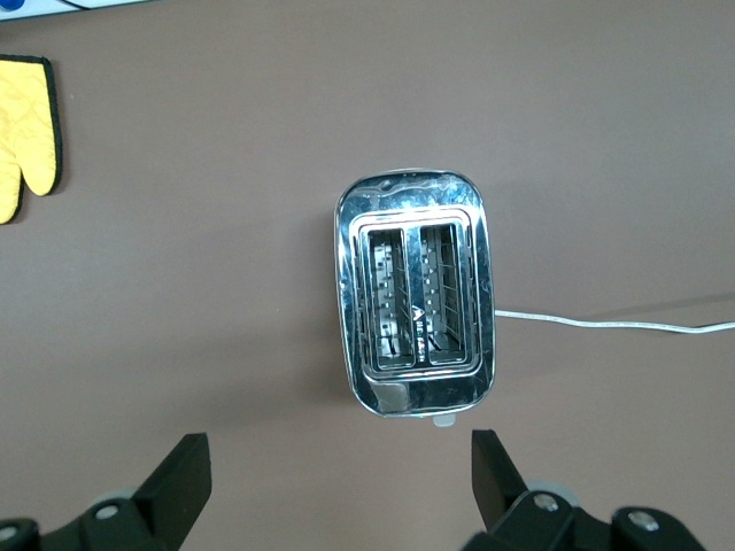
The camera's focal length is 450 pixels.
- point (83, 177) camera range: 61.2 centimeters
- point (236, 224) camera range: 61.6 centimeters
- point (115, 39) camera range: 60.4 centimeters
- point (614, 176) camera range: 61.5 centimeters
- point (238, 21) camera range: 60.3 centimeters
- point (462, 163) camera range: 61.3 centimeters
